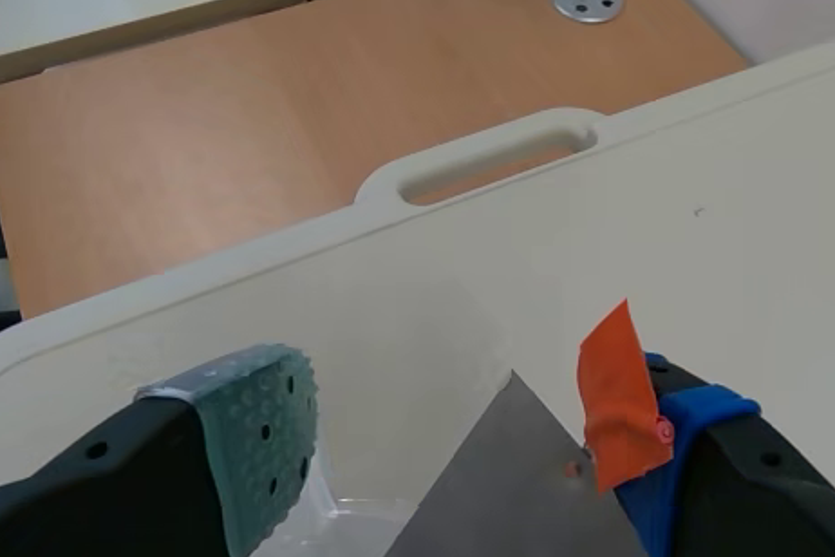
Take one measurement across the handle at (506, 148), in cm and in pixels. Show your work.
Physical size ~ 13.0 cm
Opposite edges: (358, 194), (602, 119)
Size in the image = sqrt((602 - 358)**2 + (194 - 119)**2) = 255 px
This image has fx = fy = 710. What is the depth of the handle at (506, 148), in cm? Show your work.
Depth = focal length * physical size / size in the image = 710 * 13.0 / 255 = 36.2 cm
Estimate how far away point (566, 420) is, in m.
0.284
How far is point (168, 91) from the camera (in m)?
0.673
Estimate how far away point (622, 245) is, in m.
0.326
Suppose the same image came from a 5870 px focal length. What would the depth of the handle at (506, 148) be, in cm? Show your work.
Depth = focal length * physical size / size in the image = 5870 * 13.0 / 255 = 299.3 cm
